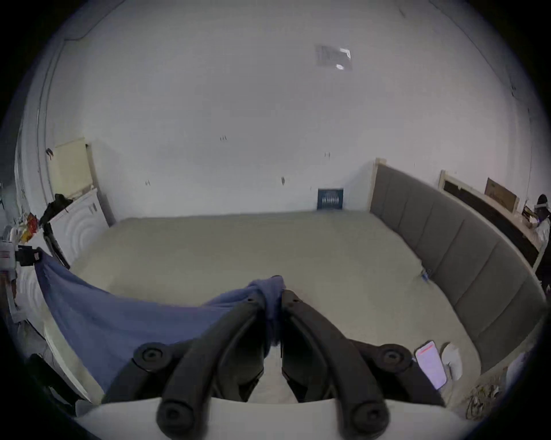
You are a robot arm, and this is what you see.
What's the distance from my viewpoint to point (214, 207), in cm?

about 103.5 cm

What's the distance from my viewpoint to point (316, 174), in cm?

about 94.8 cm

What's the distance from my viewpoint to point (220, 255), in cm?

about 66.0 cm

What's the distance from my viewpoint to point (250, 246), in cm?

about 71.3 cm

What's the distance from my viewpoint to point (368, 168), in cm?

about 92.3 cm

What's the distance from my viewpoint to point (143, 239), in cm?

about 76.6 cm

